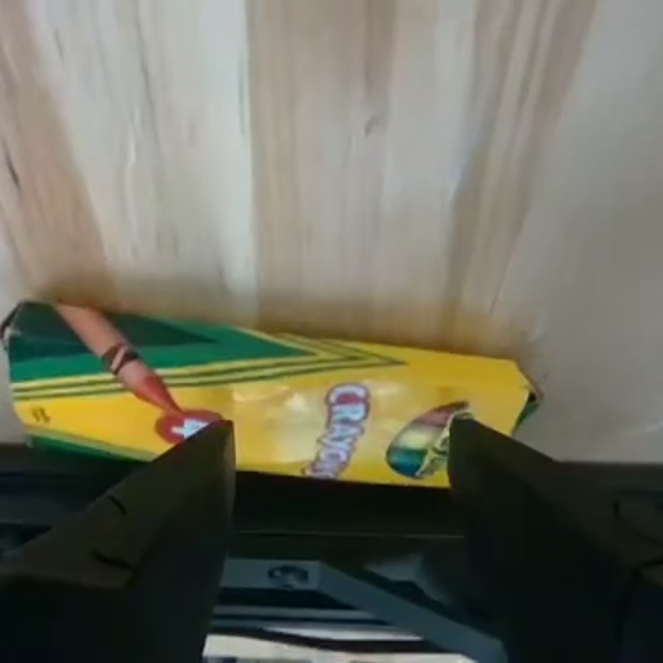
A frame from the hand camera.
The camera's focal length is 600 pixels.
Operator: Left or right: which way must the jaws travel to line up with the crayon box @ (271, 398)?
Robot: left
